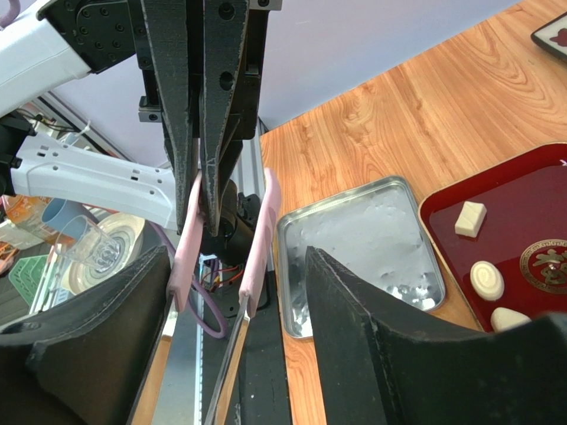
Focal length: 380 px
How far does the red tray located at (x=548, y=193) lie from the point of view of this shot?
A: 386mm
B: 186mm
Answer: A: 386mm
quick check: the red tray left or right of the tool tip
A: right
B: left
Answer: A: right
